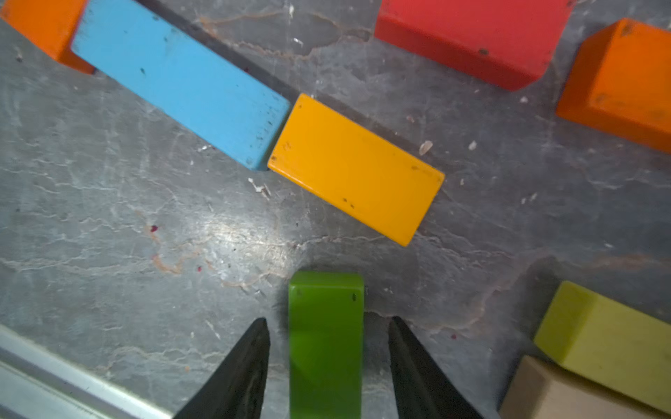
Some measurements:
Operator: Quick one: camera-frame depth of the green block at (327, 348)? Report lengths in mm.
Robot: 92 mm.
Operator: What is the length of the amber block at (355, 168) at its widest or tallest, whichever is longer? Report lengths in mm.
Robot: 60 mm.
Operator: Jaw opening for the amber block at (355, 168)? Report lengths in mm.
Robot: 29 mm.
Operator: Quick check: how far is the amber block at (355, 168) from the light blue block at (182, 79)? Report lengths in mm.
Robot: 73 mm.
